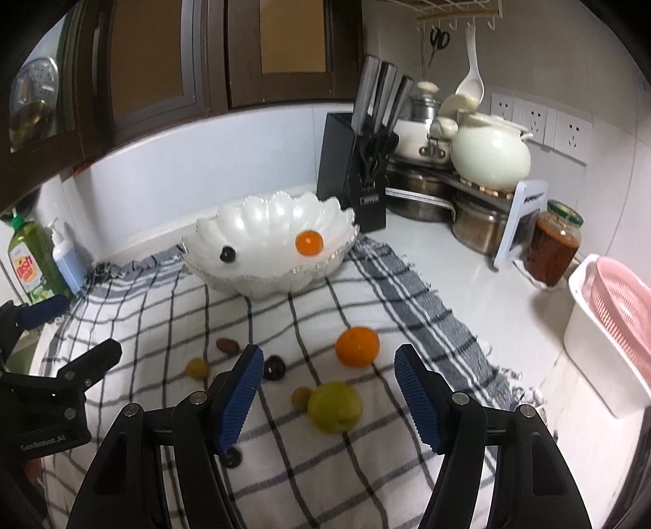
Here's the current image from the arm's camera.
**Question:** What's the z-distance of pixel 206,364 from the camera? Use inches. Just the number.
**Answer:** 9.7

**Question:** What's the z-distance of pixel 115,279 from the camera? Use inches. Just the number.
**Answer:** 14.6

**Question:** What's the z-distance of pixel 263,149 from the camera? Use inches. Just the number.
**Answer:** 18.6

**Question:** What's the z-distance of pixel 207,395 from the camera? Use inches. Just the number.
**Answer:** 2.8

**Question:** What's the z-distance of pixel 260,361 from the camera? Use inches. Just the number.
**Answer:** 4.2

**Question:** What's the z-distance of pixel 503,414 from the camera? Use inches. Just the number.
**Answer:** 2.5

